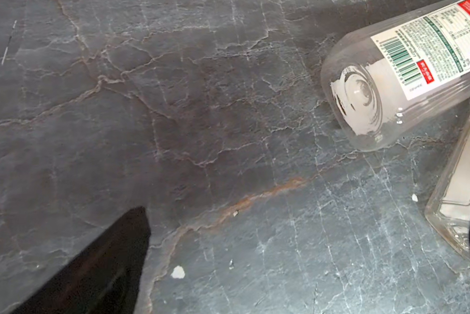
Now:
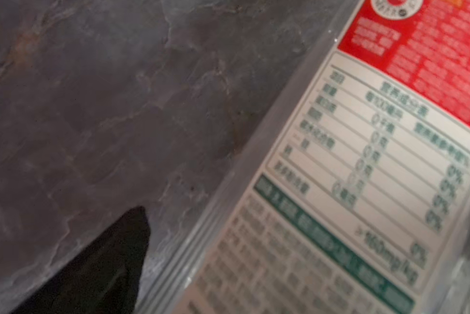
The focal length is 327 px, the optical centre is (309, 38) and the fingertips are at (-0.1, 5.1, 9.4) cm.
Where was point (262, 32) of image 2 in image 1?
out of view
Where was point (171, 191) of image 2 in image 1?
[326, 41]
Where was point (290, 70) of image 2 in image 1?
[398, 15]
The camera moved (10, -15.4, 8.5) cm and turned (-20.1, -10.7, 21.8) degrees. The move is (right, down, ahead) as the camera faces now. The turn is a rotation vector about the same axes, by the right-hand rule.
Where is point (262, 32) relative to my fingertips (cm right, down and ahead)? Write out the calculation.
Match in image 1: out of view, so can't triangulate
Depth by eye ≈ 14.5 cm
Right of the camera = (x − centre x) × depth / focal length = (262 − 309) × 14.5 / 327 = -2.1 cm
Down from the camera = (y − centre y) × depth / focal length = (32 − 38) × 14.5 / 327 = -0.3 cm
Offset = (right, down, depth) − fingertips = (-2.1, -0.3, 14.5) − (-0.1, 5.1, 9.4) = (-2.0, -5.4, 5.1) cm
Between the fingers? no
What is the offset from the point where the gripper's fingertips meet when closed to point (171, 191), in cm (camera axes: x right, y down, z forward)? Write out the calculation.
Match in image 1: (326, 41)
Lens distortion: small
Without the rotation = (326, 41) rotated by (20.1, 10.7, -21.8) degrees = (368, -97)
Shift in y = -97 − 191 = -288 px
Pixels from centre = -97 − 38 = -135 px
Depth = (focal length × move down − pixels from centre × move ahead) / shift = (327 × (-15.4) − (-135) × 8.5) / (-288) = (-5035.8 − (-1147.5)) / (-288) = -3888.3 / (-288) = 13.5 cm
Right of the camera ≈ -5.7 cm
Down from the camera ≈ 5.9 cm
Offset = (right, down, depth) − fingertips = (-5.7, 5.9, 13.5) − (-0.1, 5.1, 9.4) = (-5.6, 0.8, 4.1) cm
Between the fingers? no
